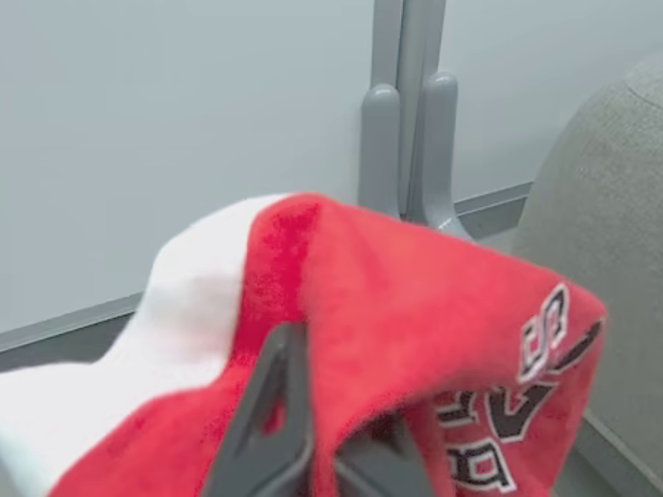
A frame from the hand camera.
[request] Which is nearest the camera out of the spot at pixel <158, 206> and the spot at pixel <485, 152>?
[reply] The spot at pixel <158, 206>.
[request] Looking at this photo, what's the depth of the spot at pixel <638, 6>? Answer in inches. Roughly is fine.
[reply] Roughly 34 inches.
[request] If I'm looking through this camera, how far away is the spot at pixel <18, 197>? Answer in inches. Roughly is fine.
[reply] Roughly 24 inches.
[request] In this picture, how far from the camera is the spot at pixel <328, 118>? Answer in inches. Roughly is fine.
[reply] Roughly 29 inches.
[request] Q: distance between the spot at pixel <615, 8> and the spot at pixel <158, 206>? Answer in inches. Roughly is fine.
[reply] Roughly 22 inches.
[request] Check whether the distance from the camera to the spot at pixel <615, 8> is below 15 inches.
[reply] No.
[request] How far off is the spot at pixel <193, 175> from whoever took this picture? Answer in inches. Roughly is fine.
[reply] Roughly 27 inches.
